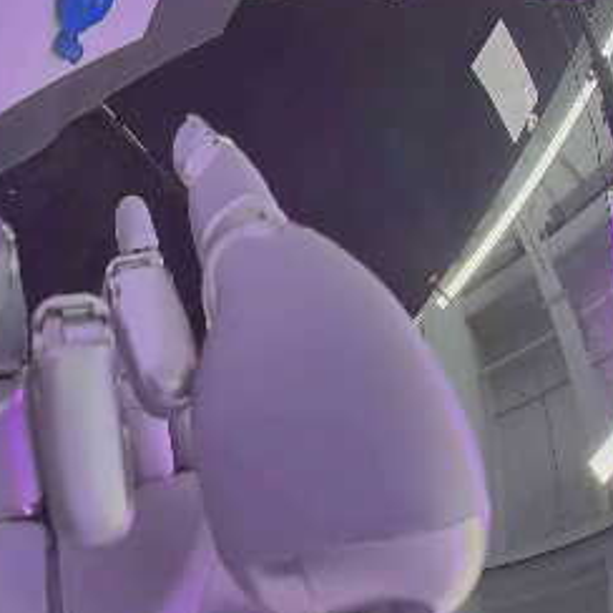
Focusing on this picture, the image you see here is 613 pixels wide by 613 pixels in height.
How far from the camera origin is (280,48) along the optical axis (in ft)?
3.029

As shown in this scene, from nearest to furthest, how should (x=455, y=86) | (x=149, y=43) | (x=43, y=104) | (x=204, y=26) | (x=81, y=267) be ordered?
(x=43, y=104)
(x=149, y=43)
(x=204, y=26)
(x=81, y=267)
(x=455, y=86)

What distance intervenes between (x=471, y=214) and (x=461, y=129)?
0.249m

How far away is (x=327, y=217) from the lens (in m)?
1.117

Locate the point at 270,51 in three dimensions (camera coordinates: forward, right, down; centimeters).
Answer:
(92.2, -8.9, -63.0)

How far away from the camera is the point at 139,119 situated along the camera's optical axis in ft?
3.047

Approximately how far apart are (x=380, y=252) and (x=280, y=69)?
0.594 metres

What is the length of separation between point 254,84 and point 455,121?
0.692m

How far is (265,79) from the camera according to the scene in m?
0.949

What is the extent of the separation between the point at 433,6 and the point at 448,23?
0.231ft

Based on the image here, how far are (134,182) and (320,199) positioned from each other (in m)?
0.602

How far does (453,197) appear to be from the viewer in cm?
114.8

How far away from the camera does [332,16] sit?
0.907 metres

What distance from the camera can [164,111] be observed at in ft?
3.072

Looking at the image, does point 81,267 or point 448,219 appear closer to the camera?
point 81,267

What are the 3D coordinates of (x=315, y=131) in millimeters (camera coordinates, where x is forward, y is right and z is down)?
(1023, 40, -442)

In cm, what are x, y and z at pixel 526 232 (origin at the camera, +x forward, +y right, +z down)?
(244.3, 178.3, -42.5)

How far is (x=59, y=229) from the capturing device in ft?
2.228

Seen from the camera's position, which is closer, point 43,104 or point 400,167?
point 43,104

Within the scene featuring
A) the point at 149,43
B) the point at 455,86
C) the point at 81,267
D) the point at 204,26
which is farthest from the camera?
the point at 455,86

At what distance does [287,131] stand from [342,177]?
0.706 ft

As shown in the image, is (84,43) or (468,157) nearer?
(84,43)

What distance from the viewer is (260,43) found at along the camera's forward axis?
2.988 feet
